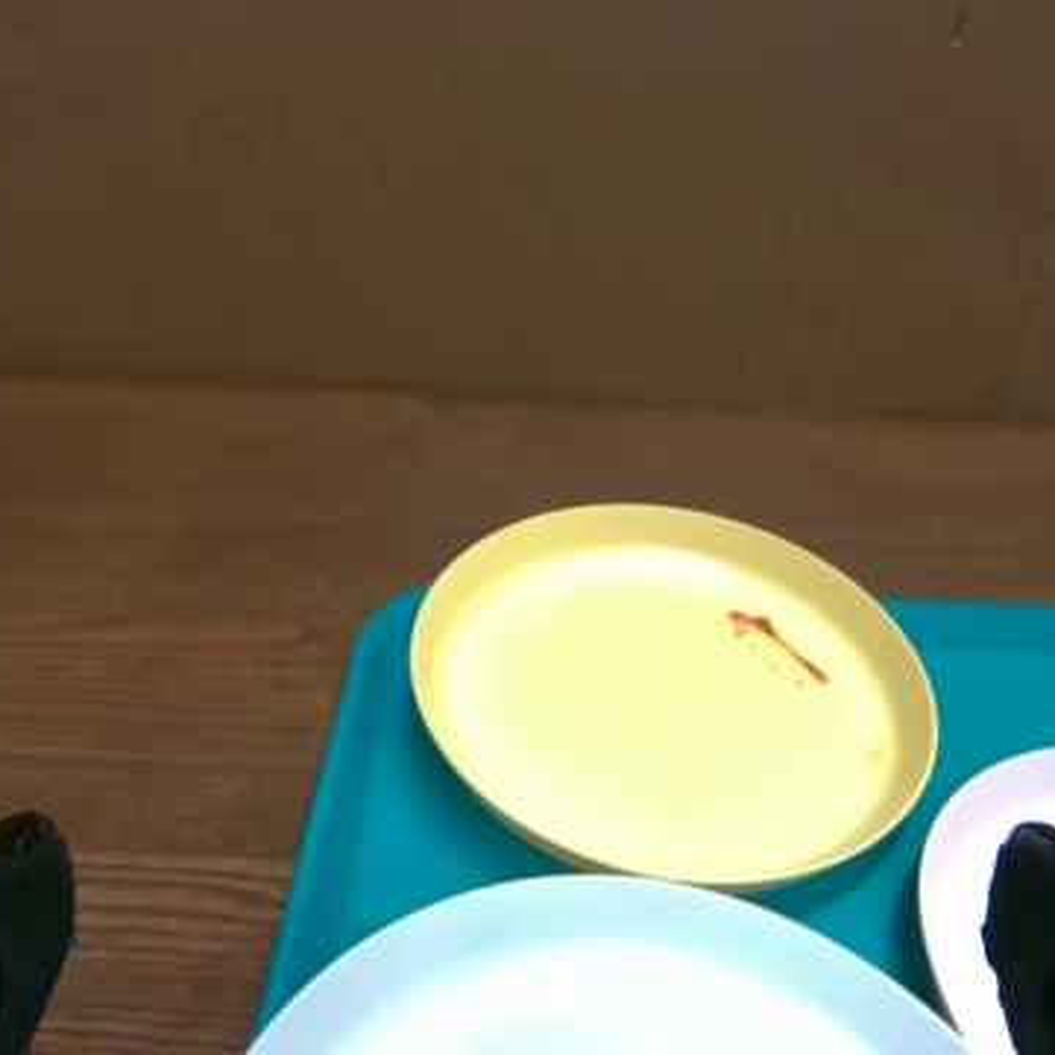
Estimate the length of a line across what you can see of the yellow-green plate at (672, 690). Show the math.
Real size ≈ 18.6 cm
Opposite edges: (414, 651), (937, 738)
Size in the image = √((937 - 414)² + (738 - 651)²) = 530 px
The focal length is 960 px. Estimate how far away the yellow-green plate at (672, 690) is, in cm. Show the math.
Distance from the camera = focal length · real size / size in the image = 960 · 18.6 / 530 = 33.7 cm
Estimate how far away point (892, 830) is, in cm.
29.2
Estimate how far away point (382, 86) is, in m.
0.526
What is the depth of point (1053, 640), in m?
0.408
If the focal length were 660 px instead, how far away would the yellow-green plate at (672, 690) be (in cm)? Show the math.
Distance from the camera = focal length · real size / size in the image = 660 · 18.6 / 530 = 23.2 cm
